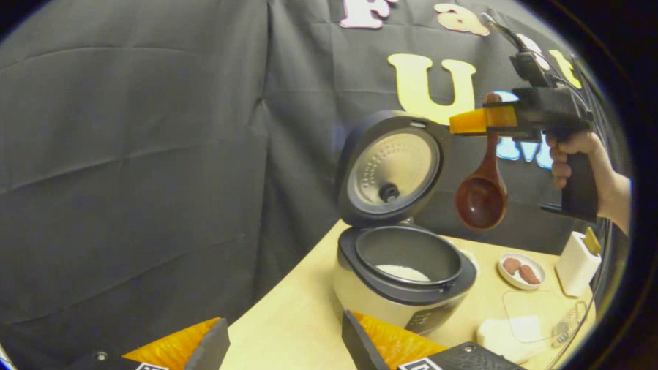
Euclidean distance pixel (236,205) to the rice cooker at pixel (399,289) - 0.778 meters
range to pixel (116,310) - 0.404 meters
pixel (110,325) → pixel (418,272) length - 0.982 meters
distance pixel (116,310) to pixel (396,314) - 0.825 meters
